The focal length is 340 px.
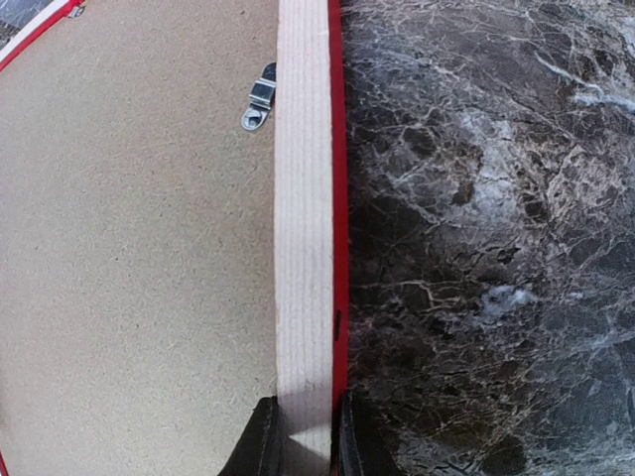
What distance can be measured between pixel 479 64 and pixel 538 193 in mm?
45

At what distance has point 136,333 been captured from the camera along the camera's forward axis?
0.12 m

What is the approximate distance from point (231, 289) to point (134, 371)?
0.190 ft

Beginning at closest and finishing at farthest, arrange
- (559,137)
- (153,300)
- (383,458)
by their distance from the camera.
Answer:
1. (383,458)
2. (559,137)
3. (153,300)

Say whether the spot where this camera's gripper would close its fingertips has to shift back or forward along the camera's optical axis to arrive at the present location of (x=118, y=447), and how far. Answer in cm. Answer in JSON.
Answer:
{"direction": "forward", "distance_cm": 2.5}

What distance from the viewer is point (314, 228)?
0.08 m

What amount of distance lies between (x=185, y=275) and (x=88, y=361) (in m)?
0.07

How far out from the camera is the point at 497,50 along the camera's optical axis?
0.09 meters

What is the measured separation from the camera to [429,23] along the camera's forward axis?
0.313 ft

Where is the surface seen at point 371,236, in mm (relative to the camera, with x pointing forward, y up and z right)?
(101, 1, 19)

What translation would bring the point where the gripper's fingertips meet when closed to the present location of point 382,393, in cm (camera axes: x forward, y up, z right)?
(0.4, 0.3, 2.3)

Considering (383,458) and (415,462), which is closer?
(383,458)

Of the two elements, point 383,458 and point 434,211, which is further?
point 434,211

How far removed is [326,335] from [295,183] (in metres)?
0.04

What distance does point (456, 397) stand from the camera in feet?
0.29

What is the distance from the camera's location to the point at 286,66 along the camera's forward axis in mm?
84

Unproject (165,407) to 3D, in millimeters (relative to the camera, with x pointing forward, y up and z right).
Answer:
(111, -64, -55)

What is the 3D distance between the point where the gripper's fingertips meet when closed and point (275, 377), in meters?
0.01

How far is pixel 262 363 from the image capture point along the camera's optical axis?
10.2 cm

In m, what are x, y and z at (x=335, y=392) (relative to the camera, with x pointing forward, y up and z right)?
(0.084, -0.041, 0.007)

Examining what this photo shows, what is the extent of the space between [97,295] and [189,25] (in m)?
0.12

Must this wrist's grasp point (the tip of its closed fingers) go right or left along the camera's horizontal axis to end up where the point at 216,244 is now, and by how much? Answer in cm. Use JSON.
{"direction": "left", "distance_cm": 3.0}

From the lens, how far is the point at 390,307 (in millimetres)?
98

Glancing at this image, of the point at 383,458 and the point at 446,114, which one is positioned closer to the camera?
the point at 383,458

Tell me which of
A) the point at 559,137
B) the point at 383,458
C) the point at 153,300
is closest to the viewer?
the point at 383,458

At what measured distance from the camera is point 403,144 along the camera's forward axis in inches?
3.87

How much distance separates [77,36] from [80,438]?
0.705 ft
